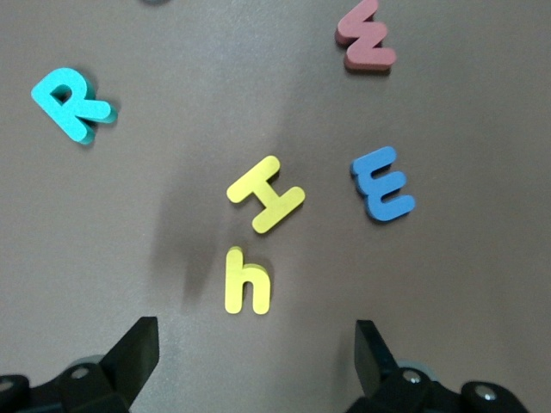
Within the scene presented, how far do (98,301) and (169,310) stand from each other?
0.123ft

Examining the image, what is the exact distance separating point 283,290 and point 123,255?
87 mm

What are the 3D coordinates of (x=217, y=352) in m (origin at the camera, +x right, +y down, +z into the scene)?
(-0.033, 0.078, 0.181)

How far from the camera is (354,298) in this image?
18.4 cm

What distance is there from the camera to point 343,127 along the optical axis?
17.9cm

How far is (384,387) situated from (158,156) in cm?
14.6

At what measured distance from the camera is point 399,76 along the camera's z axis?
18.0cm

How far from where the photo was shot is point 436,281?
0.609 ft

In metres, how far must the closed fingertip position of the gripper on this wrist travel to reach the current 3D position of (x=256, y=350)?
0.024

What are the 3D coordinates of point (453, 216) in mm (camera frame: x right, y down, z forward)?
(97, 3, 184)

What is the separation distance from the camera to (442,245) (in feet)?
0.607

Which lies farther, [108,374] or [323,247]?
[323,247]

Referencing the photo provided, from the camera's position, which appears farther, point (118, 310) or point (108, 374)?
point (118, 310)

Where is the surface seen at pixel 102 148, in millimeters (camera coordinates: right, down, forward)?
(-92, -32, 173)

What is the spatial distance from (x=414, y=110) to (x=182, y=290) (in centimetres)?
15.9

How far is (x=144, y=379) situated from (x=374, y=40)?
0.191 metres

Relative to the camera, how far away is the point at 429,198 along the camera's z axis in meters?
0.183

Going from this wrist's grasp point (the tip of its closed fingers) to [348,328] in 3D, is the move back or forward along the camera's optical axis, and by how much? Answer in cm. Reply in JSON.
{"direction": "forward", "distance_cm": 2.0}

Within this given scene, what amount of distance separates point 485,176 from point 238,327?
0.160 meters

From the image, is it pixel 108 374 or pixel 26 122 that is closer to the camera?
pixel 108 374

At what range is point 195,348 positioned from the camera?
0.181 metres

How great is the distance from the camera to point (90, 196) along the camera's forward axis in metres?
0.174

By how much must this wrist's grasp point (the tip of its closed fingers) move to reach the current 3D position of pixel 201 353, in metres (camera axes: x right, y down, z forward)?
(-0.032, 0.016, 0.017)

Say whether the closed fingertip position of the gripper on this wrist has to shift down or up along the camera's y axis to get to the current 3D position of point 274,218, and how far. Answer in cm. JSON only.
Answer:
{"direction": "up", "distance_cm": 5.8}

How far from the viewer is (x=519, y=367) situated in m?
0.190
